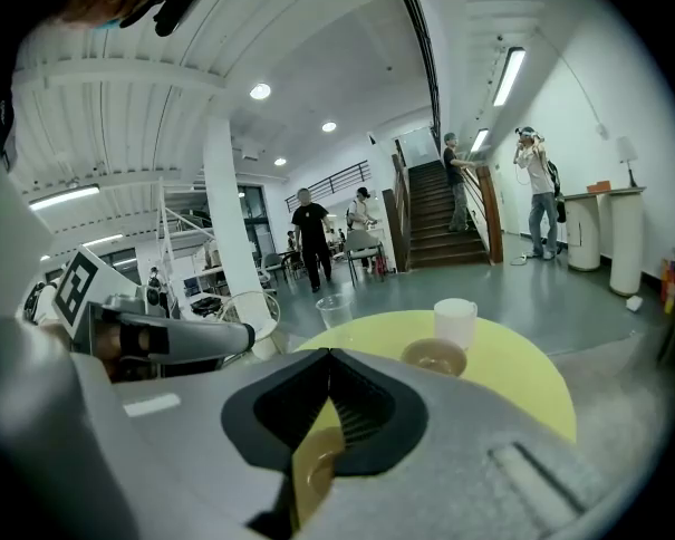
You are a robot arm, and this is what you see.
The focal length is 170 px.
What distance separates pixel (445,221) from pixel (242,187)?
A: 404 cm
B: 804 cm
Answer: B
Checking: how far is pixel (416,158) from my camera right now?
A: 839 cm
B: 575 cm
C: 1224 cm
Answer: B
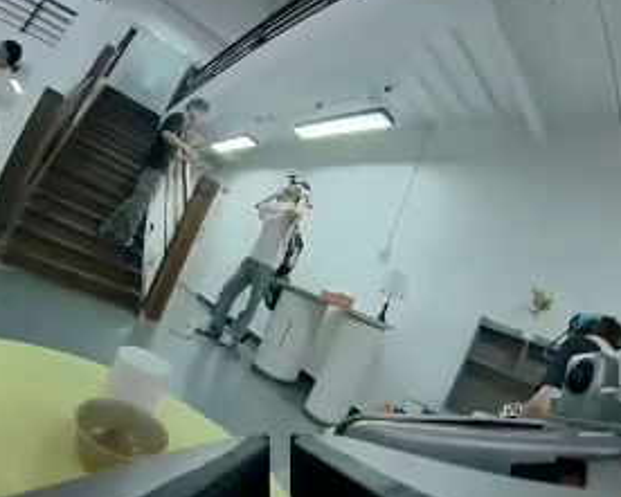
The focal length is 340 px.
What distance separates pixel (532,138) from pixel (370,158)?
A: 37 cm
B: 151 cm
C: 74 cm
Answer: B
Checking: how far is pixel (394,91) from my camera right now?
A: 139 cm
B: 279 cm
C: 559 cm
D: 1122 cm
Answer: B
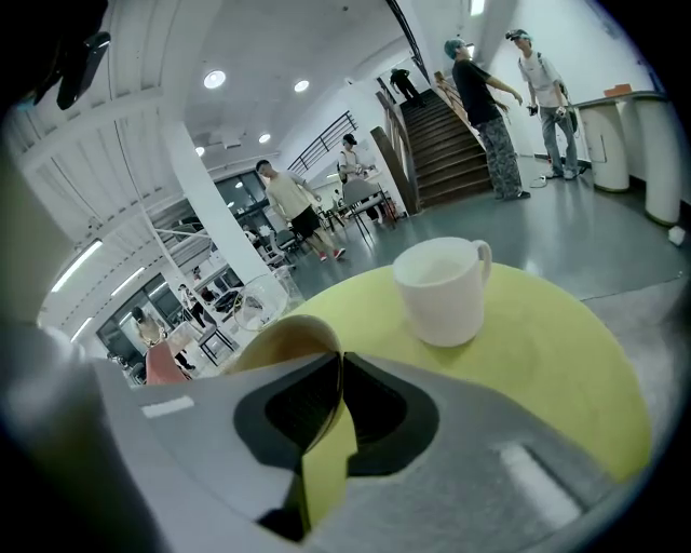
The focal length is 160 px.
What distance separates pixel (438,342) from pixel (245,362)?
A: 19 cm
B: 32 cm
Answer: A
Checking: how far is pixel (298,194) from my camera right now?
A: 294 cm
B: 145 cm
C: 206 cm
D: 418 cm
Answer: C
